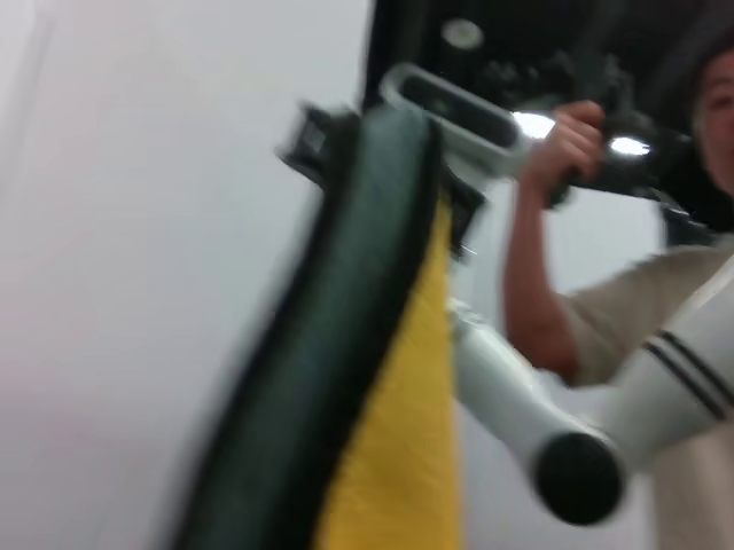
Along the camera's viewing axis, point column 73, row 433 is 77.5 centimeters out.
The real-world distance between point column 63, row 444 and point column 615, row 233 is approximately 98.8 centimeters.
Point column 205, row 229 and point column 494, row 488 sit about 52.2 centimeters from each other.
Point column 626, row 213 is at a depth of 131.3 centimeters.
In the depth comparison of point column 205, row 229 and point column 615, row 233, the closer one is point column 205, row 229.
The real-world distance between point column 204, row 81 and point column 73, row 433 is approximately 45.8 centimeters.
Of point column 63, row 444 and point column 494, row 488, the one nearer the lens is point column 63, row 444.
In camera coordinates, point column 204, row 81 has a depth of 90.3 centimeters.
